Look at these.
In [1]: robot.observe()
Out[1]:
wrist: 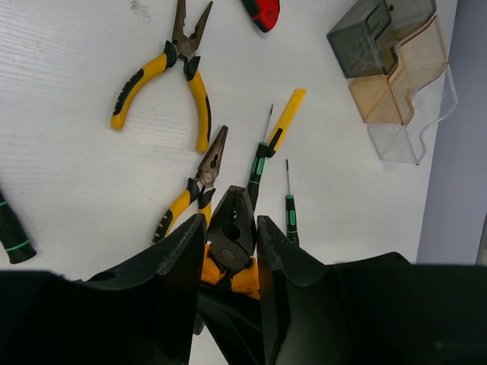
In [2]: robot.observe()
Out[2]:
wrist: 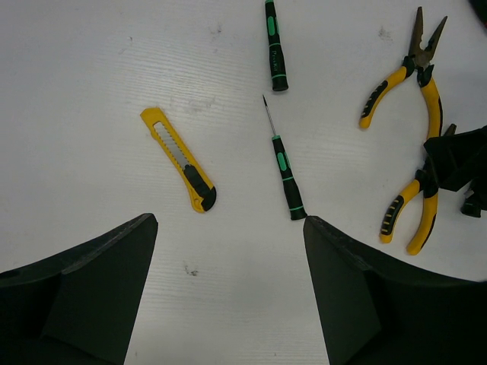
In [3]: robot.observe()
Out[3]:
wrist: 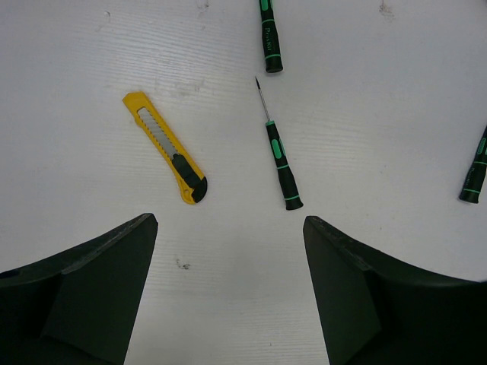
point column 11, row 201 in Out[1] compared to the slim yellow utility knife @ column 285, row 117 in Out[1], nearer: Point column 11, row 201 in Out[1]
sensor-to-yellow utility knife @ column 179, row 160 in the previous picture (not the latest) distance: 33 cm
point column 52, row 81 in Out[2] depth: 31 cm
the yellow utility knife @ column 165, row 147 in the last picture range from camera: 30 cm
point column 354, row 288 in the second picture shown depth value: 9 cm
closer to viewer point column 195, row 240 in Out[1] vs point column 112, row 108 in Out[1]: Point column 195, row 240 in Out[1]
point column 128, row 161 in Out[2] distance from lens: 33 cm
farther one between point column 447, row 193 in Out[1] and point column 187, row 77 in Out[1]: Point column 447, row 193 in Out[1]
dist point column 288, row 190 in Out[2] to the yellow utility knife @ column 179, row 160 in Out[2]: 13 cm
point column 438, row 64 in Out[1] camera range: 47 cm
